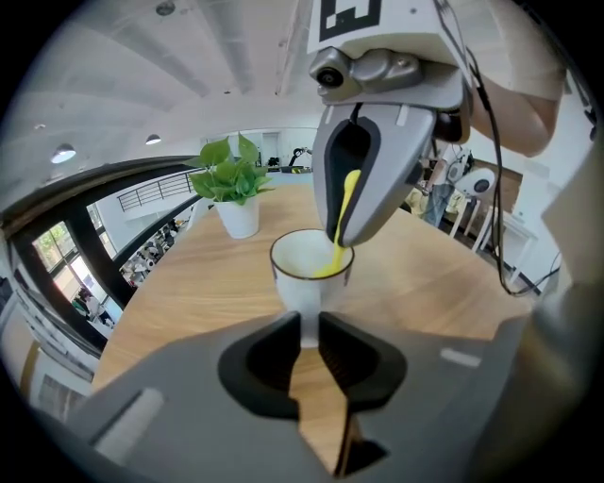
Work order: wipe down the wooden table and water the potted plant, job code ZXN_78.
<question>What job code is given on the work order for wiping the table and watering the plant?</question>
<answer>The job code on the work order is ZXN_78.</answer>
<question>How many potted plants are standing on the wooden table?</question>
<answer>There is one potted plant on the table.</answer>
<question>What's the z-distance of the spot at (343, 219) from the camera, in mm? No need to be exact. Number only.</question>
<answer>102</answer>
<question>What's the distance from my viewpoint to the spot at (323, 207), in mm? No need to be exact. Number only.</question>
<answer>117</answer>
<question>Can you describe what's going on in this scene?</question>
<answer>Two grippers are working over a wooden table in a bright room with a white ceiling. The one in front is at a white cup with a dark rim, while the other holds a slim yellow utensil in it. A leafy green plant stands further back, with large windows to the left.</answer>
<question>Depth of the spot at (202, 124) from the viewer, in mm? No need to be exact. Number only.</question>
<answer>3482</answer>
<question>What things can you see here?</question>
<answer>I can see two grippers, a white cup with a dark rim, a yellow utensil, a green plant in a white pot, a wooden table, windows and ceiling lights.</answer>
